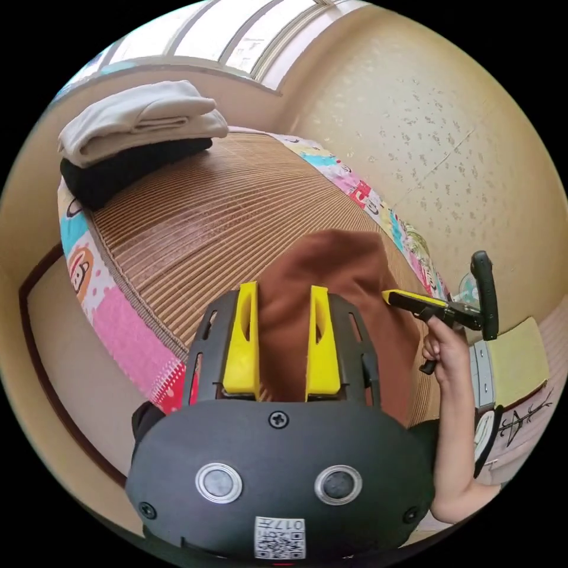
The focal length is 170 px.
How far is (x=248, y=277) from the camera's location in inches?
10.08

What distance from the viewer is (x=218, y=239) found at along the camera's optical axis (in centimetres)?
26.4

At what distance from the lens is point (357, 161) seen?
3.985ft

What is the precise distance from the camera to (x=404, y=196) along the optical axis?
47.43 inches

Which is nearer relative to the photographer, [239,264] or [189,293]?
[189,293]

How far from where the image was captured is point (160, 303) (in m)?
0.175

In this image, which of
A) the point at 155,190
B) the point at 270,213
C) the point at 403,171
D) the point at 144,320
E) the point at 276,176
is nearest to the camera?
the point at 144,320

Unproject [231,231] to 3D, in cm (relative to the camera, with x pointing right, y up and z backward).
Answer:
(-10.0, 10.7, -28.6)

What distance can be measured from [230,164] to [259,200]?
18.0cm

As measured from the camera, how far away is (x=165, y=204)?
0.239m

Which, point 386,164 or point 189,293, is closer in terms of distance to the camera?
point 189,293

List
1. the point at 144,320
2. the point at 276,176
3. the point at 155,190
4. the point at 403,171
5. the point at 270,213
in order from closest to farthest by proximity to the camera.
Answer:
the point at 144,320 → the point at 155,190 → the point at 270,213 → the point at 276,176 → the point at 403,171

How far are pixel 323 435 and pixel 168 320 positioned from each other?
20.4cm

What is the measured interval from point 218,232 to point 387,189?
1696mm

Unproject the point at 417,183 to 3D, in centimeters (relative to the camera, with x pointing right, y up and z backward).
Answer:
(122.0, 98.6, -106.3)

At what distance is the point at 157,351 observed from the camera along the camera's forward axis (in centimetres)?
15.2

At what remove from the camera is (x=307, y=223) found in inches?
16.56

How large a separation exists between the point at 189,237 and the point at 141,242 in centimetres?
7.8

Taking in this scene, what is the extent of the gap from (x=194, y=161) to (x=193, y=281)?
14.79 inches

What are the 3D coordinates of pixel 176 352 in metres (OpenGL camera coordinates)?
(-0.127, -0.073, -0.161)

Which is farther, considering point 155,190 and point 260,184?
point 260,184

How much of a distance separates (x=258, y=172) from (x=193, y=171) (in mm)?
208

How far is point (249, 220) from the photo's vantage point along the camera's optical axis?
0.323 metres
